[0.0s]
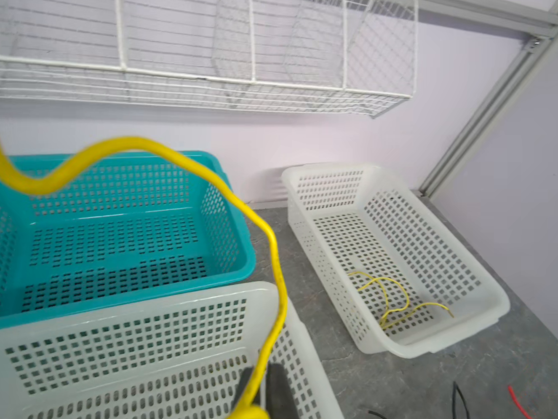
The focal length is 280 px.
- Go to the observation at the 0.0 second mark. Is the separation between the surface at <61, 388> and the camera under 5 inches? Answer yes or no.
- no
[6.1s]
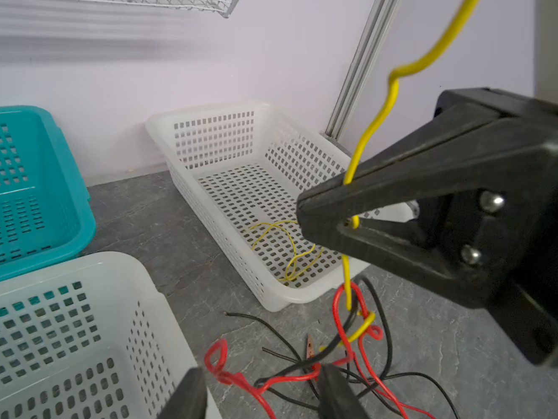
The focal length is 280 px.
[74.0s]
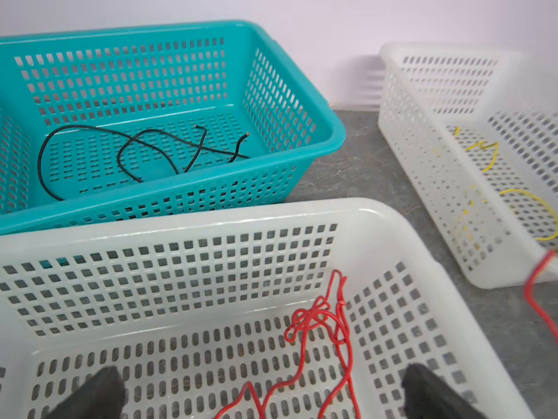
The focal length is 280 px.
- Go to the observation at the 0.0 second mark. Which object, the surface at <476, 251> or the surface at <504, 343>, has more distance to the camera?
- the surface at <476, 251>
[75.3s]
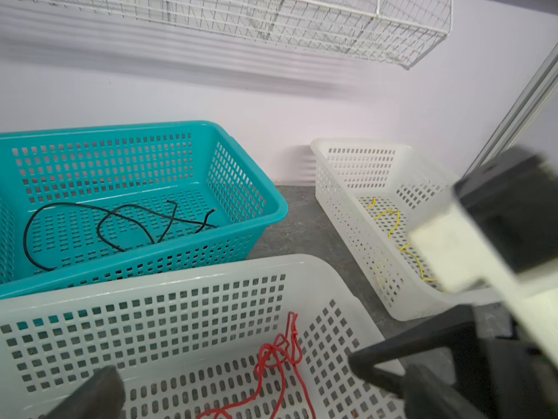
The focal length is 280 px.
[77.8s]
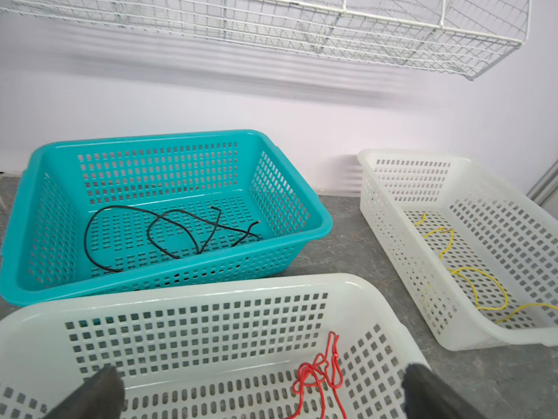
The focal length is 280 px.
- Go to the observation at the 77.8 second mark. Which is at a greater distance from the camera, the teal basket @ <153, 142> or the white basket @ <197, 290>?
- the teal basket
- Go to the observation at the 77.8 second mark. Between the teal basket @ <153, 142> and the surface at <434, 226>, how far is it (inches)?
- 20.9 inches
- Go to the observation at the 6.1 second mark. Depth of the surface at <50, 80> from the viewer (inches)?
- 14.3 inches
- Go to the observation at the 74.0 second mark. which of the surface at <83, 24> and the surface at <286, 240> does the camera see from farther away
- the surface at <83, 24>
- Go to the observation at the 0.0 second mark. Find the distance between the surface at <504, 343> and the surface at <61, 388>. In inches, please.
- 27.4 inches
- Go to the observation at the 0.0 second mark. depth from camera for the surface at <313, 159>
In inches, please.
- 24.9 inches
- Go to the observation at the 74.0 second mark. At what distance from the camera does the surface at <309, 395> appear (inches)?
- 9.2 inches
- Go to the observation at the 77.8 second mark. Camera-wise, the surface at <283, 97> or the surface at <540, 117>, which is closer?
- the surface at <283, 97>
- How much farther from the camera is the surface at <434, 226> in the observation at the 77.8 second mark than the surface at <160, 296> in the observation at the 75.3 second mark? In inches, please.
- 12.7 inches
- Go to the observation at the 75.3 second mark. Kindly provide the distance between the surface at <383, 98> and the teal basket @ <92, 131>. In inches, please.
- 21.1 inches
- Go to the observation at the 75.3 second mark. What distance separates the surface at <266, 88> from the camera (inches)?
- 20.6 inches
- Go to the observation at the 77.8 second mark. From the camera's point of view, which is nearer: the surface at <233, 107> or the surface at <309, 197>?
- the surface at <309, 197>
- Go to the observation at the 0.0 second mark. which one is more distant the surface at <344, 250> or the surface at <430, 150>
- the surface at <430, 150>
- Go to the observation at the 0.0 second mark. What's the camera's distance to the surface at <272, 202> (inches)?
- 26.0 inches
